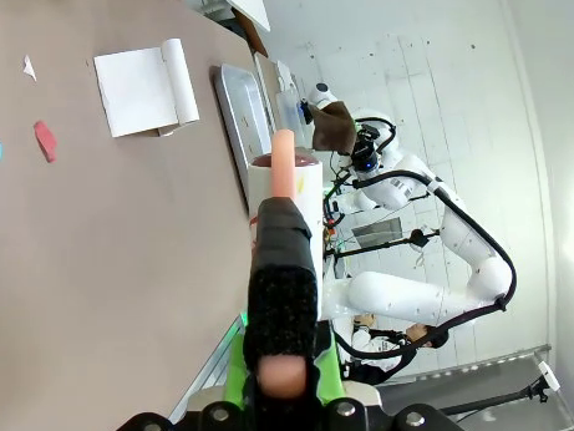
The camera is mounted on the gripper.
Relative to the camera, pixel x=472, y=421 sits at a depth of 3.28m.
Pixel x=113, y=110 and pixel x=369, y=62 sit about 3.65m from each other.
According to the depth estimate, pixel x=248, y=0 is 1.47m from the camera.
